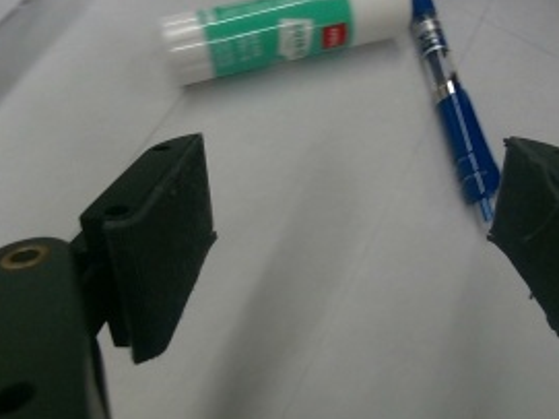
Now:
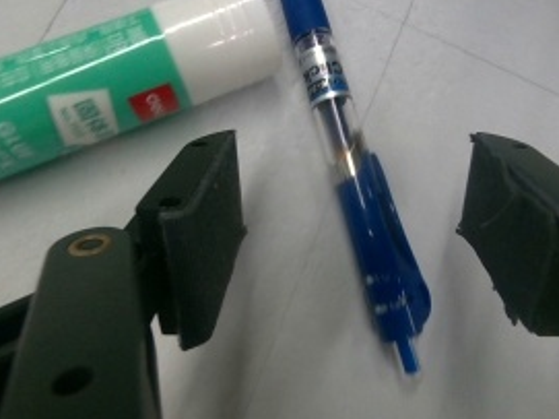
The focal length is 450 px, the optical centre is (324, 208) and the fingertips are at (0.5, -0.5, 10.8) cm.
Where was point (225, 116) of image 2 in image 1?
[367, 60]
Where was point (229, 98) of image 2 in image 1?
[370, 48]
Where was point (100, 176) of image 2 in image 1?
[284, 86]
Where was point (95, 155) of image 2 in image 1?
[282, 74]
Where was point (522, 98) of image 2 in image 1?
out of view
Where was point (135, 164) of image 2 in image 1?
[307, 83]
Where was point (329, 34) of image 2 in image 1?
[435, 14]
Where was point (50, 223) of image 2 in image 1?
[252, 110]
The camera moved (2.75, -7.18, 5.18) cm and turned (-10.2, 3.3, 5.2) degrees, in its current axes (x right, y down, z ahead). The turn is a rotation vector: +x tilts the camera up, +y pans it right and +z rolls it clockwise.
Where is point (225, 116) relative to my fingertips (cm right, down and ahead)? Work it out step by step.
In image 1: (367, 60)
Lens distortion: small
Without the rotation = (367, 60) rotated by (10.2, -3.3, -5.2) degrees = (325, -37)
Disparity in y = -37 - 116 = -153 px
Pixels from centre = -37 - 208 = -245 px
Depth = (focal length * move down - pixels from centre * move ahead) / disparity = (450 * (-7.18) - (-245) * 5.18) / (-153) = (-3231 - (-1269.1)) / (-153) = -1961.9 / (-153) = 12.8 cm
Right of the camera = (x - centre x) * depth / focal length = (225 - 324) * 12.8 / 450 = -2.8 cm
Down from the camera = (y - centre y) * depth / focal length = (116 - 208) * 12.8 / 450 = -2.6 cm
Offset = (right, down, depth) - fingertips = (-2.8, -2.6, 12.8) - (0.5, -0.5, 10.8) = (-3.3, -2.1, 2.0) cm
Would closing now pinch that exact spot? no
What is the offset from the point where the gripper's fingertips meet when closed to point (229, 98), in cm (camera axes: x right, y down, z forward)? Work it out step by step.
In image 1: (370, 48)
Lens distortion: small
Without the rotation = (370, 48) rotated by (10.2, -3.3, -5.2) degrees = (327, -51)
Disparity in y = -51 - 98 = -149 px
Pixels from centre = -51 - 208 = -259 px
Depth = (focal length * move down - pixels from centre * move ahead) / disparity = (450 * (-7.18) - (-259) * 5.18) / (-149) = (-3231 - (-1341.62)) / (-149) = -1889.38 / (-149) = 12.7 cm
Right of the camera = (x - centre x) * depth / focal length = (229 - 324) * 12.7 / 450 = -2.7 cm
Down from the camera = (y - centre y) * depth / focal length = (98 - 208) * 12.7 / 450 = -3.1 cm
Offset = (right, down, depth) - fingertips = (-2.7, -3.1, 12.7) - (0.5, -0.5, 10.8) = (-3.2, -2.6, 1.9) cm
Would closing now pinch that exact spot? no
